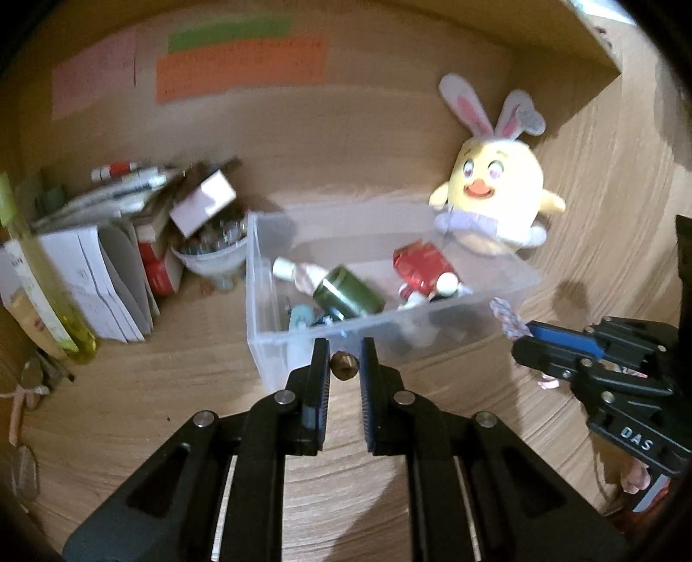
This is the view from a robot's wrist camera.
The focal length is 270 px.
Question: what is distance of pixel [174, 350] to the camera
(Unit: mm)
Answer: Its depth is about 212 mm.

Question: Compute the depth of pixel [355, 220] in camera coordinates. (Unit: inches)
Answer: I'd say 11.6 in.

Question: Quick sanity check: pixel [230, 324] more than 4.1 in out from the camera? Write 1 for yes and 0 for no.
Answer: 1

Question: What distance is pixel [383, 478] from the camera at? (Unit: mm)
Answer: Roughly 145 mm from the viewpoint.

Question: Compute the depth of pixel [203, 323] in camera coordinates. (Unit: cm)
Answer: Estimated at 24.2 cm.

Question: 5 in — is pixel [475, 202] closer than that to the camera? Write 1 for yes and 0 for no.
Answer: 0

